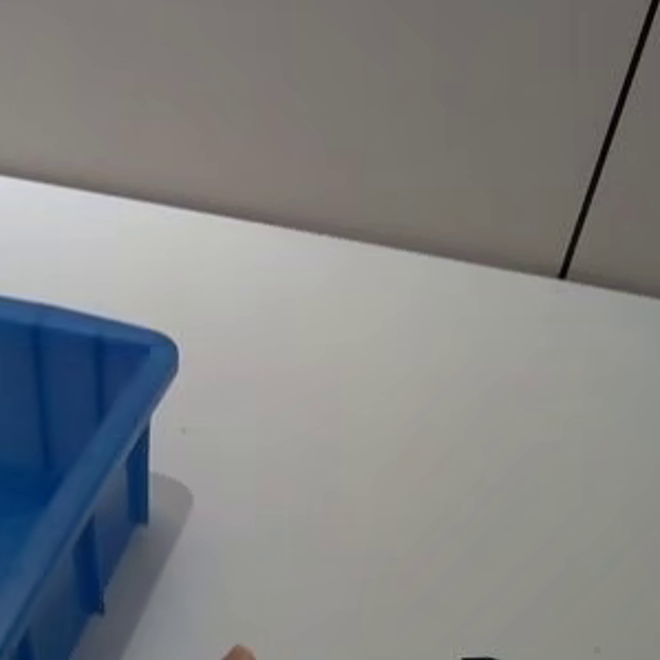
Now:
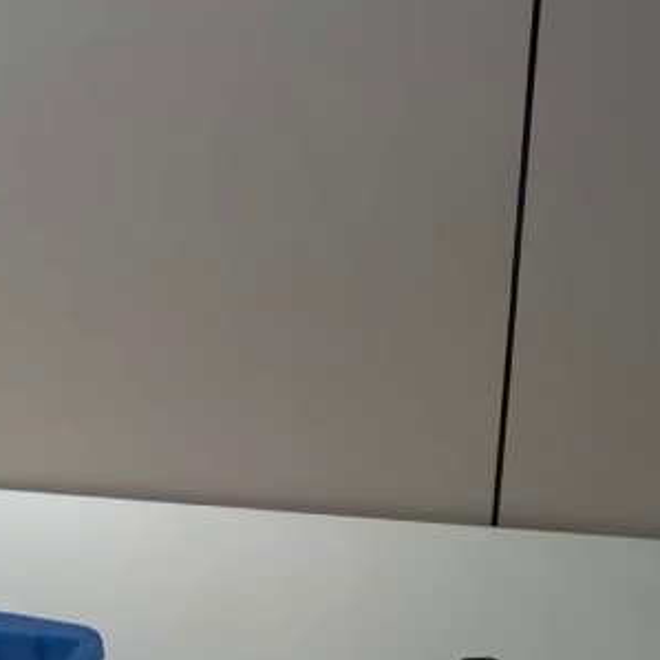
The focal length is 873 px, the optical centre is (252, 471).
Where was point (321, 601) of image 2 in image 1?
[379, 339]
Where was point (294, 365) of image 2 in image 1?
[374, 57]
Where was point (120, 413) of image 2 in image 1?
[153, 96]
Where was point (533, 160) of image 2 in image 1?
out of view
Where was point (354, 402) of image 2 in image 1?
[435, 114]
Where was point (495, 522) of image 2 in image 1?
[565, 273]
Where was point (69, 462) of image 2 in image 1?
[85, 151]
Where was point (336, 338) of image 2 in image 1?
[431, 28]
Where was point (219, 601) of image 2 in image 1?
[266, 327]
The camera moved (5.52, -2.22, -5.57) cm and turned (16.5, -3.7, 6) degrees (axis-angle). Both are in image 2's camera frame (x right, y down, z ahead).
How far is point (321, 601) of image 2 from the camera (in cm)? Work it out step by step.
Same point in image 1: (379, 339)
Lens distortion: small
Corrected for the turn = (379, 339) rotated by (-16.5, 3.7, -6) degrees = (435, 576)
Shift in x = 435 − 321 = 114 px
Pixels from centre = 435 − 252 = 183 px
Depth = (focal length × move right − pixels from centre × move ahead) ÷ shift = (873 × 5.52 − 183 × (-5.57)) ÷ 114 = (4818.96 − (-1019.31)) ÷ 114 = 5838.27 ÷ 114 = 51.2 cm
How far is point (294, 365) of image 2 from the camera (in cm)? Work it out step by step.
Same point in image 1: (374, 57)
Lens distortion: small
Corrected for the turn = (374, 57) rotated by (-16.5, 3.7, -6) degrees = (391, 320)
Shift in x = 391 − 294 = 97 px
Pixels from centre = 391 − 252 = 139 px
Depth = (focal length × move right − pixels from centre × move ahead) ÷ shift = (873 × 5.52 − 139 × (-5.57)) ÷ 97 = (4818.96 − (-774.23)) ÷ 97 = 5593.19 ÷ 97 = 57.7 cm
